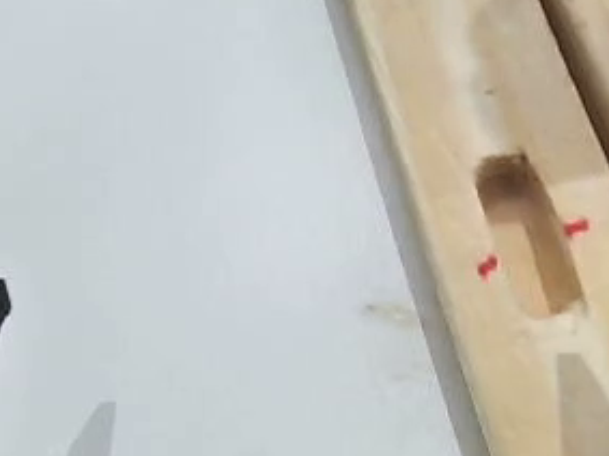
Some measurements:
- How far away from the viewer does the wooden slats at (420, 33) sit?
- It's 14.8 cm away.
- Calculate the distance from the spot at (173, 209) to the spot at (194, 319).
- ~3.0 cm
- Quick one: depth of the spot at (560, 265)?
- Roughly 12.7 cm from the viewpoint.
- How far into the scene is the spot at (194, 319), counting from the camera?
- The depth is 15.7 cm.
